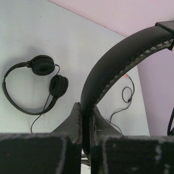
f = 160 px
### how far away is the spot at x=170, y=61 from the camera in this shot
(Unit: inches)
It's about 32.6 in away.

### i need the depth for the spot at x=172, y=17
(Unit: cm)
Its depth is about 79.2 cm.

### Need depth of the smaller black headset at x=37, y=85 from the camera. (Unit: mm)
Approximately 491 mm.

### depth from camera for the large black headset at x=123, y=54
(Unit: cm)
Somewhere near 9.5 cm.

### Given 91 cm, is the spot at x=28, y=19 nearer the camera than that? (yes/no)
yes

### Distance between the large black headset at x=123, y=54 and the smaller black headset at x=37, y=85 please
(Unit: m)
About 0.434 m.

